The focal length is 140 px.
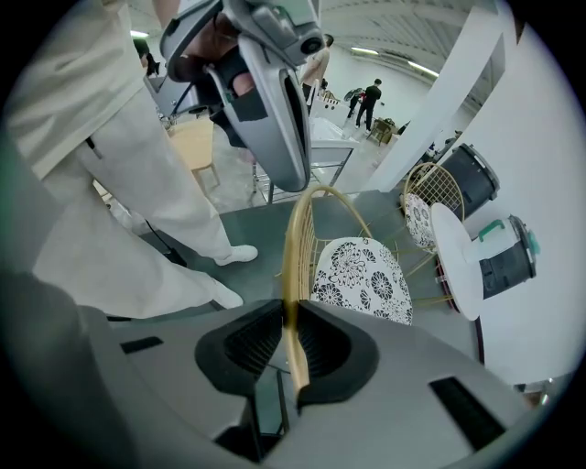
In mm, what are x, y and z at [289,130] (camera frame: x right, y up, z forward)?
(-2, 63, 74)

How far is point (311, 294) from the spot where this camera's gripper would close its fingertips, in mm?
286

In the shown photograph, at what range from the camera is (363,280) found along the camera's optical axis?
1.388 ft

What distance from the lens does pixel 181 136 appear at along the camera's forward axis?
703 mm

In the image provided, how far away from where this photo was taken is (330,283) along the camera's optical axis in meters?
0.39

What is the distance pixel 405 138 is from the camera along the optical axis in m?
1.05

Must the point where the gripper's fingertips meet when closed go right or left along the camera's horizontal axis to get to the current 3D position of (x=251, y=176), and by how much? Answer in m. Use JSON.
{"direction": "left", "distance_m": 0.513}

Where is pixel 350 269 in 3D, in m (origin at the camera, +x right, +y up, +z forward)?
(0.190, -0.123, 0.427)

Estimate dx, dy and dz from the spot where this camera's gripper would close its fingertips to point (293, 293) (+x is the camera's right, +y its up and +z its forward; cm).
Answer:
(0.8, -0.1, 0.9)

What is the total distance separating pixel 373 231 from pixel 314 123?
3.541 ft

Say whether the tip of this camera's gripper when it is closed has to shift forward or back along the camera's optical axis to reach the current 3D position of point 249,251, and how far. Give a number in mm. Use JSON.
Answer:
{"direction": "forward", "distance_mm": 751}

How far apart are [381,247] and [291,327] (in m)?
0.50

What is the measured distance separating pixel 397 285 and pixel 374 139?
4.11 metres

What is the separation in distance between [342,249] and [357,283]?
125mm

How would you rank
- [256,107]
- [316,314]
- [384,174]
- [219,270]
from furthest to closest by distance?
[384,174] > [219,270] > [316,314] > [256,107]

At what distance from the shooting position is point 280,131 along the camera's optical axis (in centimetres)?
7.0

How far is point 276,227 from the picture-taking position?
1.06 metres

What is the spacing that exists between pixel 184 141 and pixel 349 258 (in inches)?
46.03

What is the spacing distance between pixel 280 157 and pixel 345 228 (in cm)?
116.0

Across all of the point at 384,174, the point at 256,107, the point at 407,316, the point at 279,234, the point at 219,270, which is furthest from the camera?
the point at 384,174

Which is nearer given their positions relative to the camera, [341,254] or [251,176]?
[341,254]

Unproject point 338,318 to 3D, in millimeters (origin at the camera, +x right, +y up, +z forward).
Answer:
(27, -50, 71)

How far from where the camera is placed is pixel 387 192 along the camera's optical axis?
60.97 inches

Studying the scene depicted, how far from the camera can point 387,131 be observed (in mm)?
2592

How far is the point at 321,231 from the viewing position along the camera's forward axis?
109.6 cm

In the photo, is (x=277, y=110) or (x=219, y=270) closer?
(x=277, y=110)

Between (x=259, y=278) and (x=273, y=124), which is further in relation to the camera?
(x=259, y=278)
